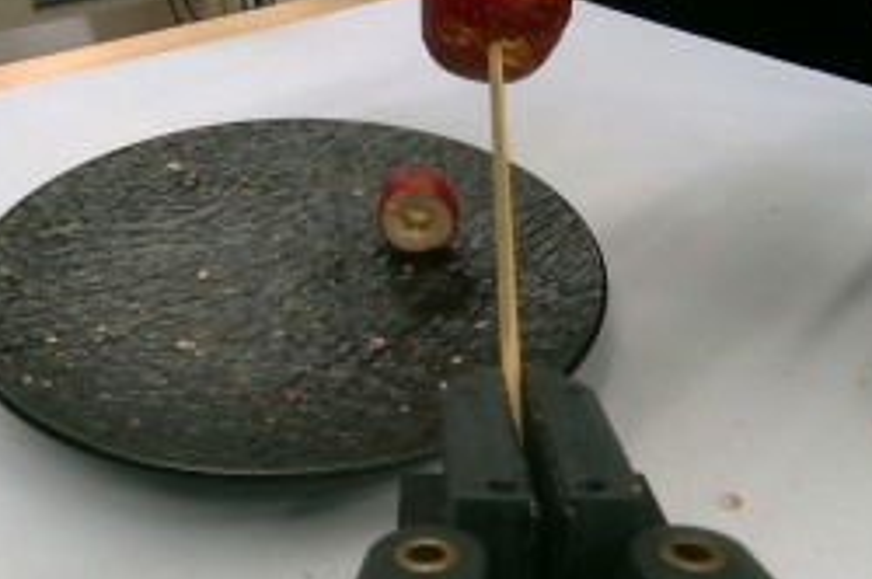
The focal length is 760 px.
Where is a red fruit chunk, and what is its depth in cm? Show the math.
Position in the image: (486, 8)
Edges: (423, 27), (563, 27)
Apparent size = 563 - 423 = 140 px
True size ≈ 3.2 cm
Distance from the camera = focal length × true size / apparent size = 760 × 3.2 / 140 = 17.4 cm
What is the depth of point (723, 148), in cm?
38.9
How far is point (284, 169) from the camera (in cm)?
31.4
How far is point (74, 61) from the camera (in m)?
0.46
